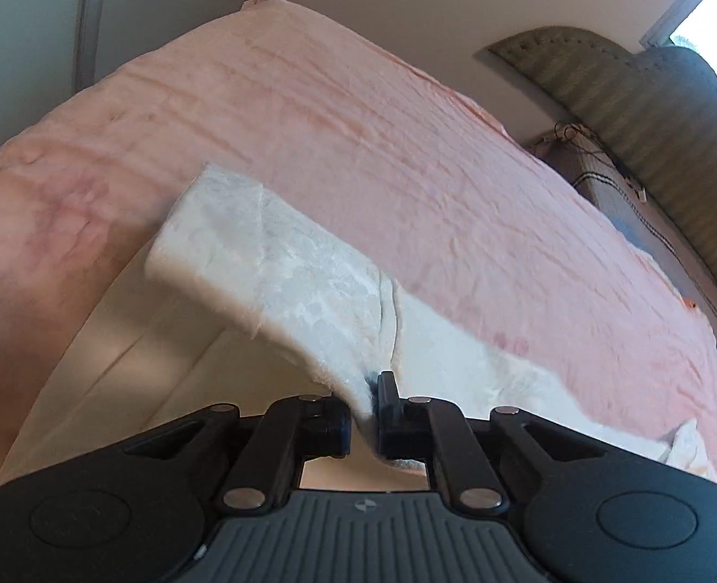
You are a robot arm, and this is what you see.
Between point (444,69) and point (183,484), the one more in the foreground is point (183,484).
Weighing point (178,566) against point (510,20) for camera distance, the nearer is point (178,566).
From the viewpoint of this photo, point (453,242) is 14.4 inches away.
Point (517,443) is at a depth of 3.1 inches.
